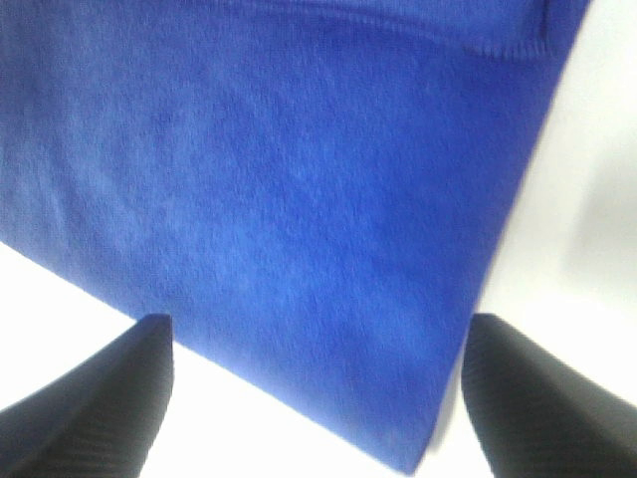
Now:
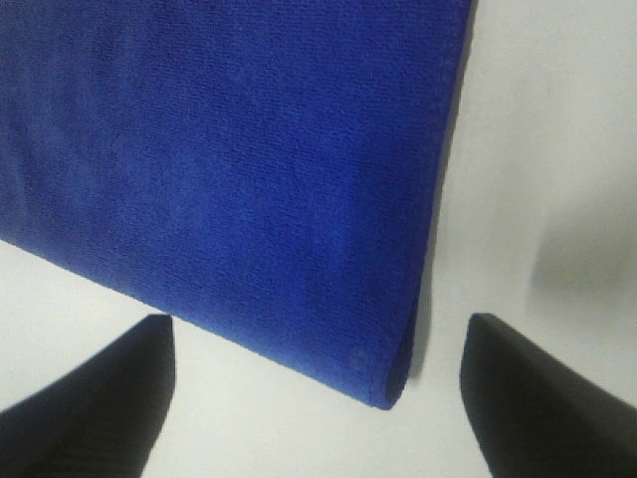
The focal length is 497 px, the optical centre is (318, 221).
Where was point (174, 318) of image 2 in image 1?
[212, 364]
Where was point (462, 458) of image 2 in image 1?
out of view
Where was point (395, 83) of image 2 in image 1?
[449, 214]
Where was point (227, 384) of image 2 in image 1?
[259, 429]
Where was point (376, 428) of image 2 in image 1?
out of view
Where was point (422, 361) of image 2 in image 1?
[444, 440]
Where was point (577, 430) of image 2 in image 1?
on the gripper
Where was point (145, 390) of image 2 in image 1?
on the gripper
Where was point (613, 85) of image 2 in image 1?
out of view
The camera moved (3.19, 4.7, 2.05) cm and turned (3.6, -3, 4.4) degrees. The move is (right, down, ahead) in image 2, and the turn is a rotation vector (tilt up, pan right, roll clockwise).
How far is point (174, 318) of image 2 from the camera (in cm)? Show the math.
In image 1: (212, 364)
Lens distortion: small
With the camera's turn undone = (212, 364) rotated by (-3.6, 3, -4.4) degrees = (250, 404)
Parallax in y = 404 − 318 = 86 px
Pixels from centre = 404 − 221 = 183 px
Depth = (focal length × move down − pixels from centre × move ahead) ÷ parallax = (497 × 4.7 − 183 × 2.05) ÷ 86 = (2335.9 − 375.15) ÷ 86 = 1960.75 ÷ 86 = 22.8 cm
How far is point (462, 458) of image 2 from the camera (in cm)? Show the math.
In image 1: out of view, so can't triangulate
Depth by eye ≈ 17.2 cm
